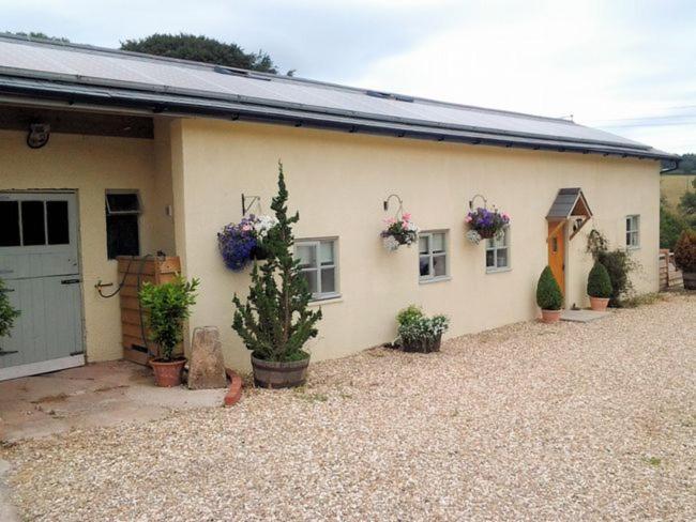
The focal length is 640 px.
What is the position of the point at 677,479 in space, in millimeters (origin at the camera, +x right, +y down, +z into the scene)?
(2678, 1781, 5180)

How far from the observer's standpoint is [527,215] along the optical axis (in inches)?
515

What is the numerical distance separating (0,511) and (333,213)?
19.8 feet

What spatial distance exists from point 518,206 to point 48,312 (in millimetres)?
8889

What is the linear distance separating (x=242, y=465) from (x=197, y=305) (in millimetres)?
3011

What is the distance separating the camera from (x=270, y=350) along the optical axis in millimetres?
7449

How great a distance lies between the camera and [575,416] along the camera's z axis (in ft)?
22.4

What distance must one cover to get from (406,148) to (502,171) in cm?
285

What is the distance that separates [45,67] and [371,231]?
502 cm

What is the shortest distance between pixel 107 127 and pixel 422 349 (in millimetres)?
5533

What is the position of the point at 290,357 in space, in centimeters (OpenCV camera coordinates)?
(-68, 115, 754)

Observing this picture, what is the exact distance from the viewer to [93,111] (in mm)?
7258

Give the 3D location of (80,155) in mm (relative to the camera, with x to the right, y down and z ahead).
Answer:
(-3315, -1309, 7902)

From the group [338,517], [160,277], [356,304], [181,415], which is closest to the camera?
[338,517]

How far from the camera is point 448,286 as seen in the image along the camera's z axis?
37.1 ft

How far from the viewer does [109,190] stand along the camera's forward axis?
26.9 ft

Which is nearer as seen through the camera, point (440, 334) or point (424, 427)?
point (424, 427)

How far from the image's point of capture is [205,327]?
7.22m

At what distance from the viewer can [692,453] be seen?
5.77m

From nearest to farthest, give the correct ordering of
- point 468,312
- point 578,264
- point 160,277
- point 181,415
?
point 181,415
point 160,277
point 468,312
point 578,264

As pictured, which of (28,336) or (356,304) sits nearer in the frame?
(28,336)

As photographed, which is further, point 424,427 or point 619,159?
point 619,159

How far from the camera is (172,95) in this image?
289 inches
